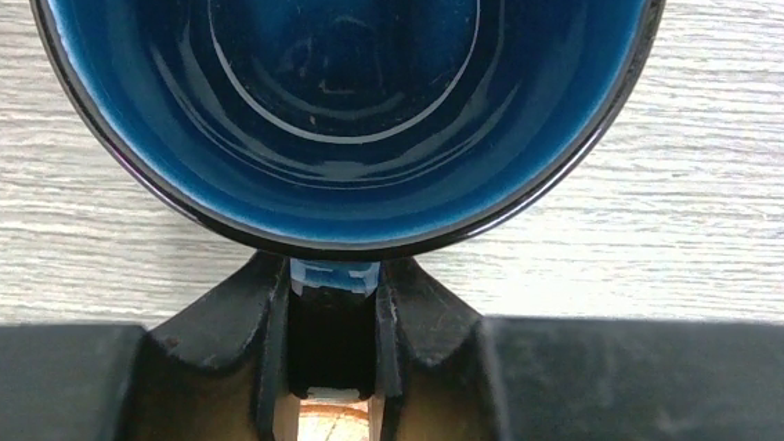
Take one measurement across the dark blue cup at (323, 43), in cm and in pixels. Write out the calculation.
True size ≈ 8.5 cm
Edges: (46, 43), (650, 43)
Apparent size = 650 - 46 = 604 px
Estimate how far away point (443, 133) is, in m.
0.14
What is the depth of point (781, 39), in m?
0.18
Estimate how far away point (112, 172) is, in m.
0.18
